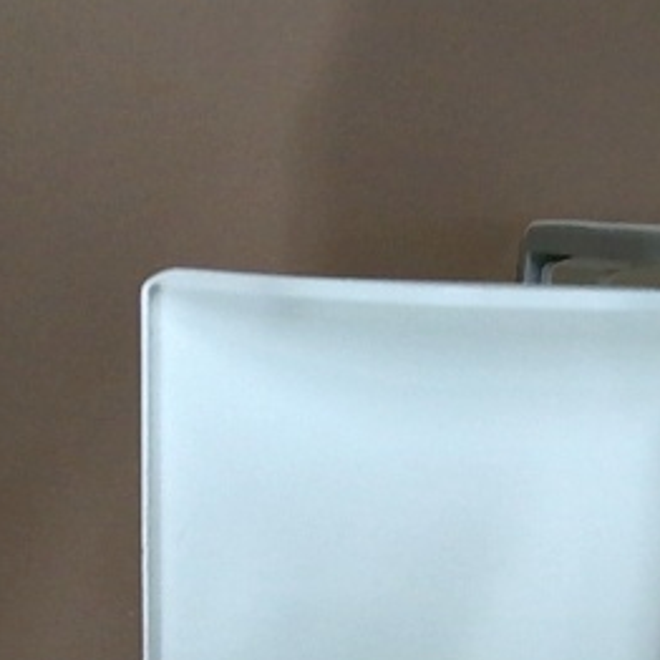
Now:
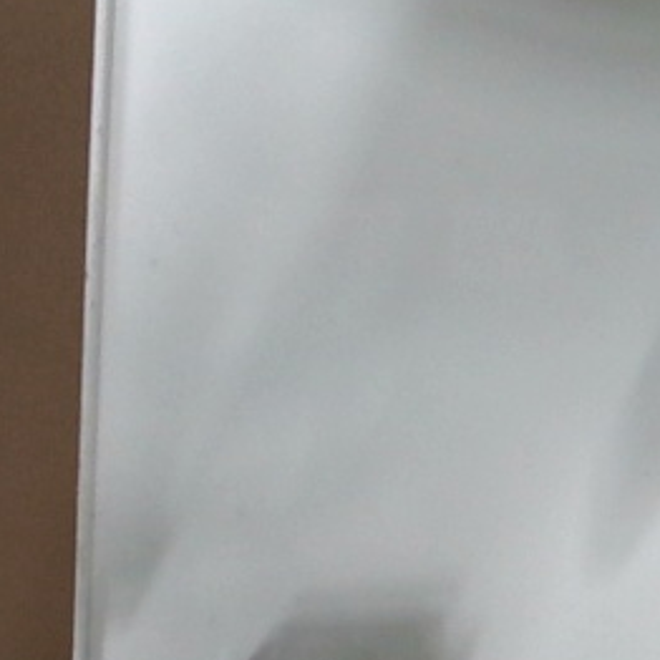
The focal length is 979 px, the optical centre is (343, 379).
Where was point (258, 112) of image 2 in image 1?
[238, 446]
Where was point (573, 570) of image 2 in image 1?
out of view
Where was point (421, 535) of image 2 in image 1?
out of view
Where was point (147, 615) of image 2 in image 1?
out of view
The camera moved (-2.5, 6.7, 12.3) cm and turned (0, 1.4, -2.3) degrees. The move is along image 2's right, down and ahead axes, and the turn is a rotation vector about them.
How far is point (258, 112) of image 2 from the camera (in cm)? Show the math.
Same point in image 1: (238, 446)
Lens distortion: small
With the camera's turn undone = (238, 446) rotated by (0, -1.4, 2.3) degrees = (211, 441)
Shift in y = 441 - 112 = 329 px
Pixels from centre = 441 - 379 = 62 px
Depth = (focal length × move down - pixels from centre × move ahead) / shift = (979 × 6.7 - 62 × 12.3) / 329 = (6559.3 - 762.6) / 329 = 5796.7 / 329 = 17.6 cm
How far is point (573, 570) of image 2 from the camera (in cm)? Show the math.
Same point in image 1: out of view, so can't triangulate
Depth ≈ 19.9 cm
